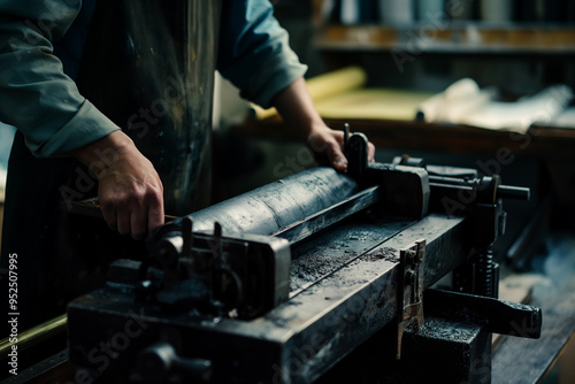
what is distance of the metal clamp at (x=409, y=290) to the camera Approx. 1.52 meters.
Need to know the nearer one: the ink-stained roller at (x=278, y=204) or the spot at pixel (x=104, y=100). The ink-stained roller at (x=278, y=204).
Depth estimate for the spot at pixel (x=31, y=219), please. Approx. 1.87 meters.
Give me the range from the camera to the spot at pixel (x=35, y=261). Approx. 1.89 meters.
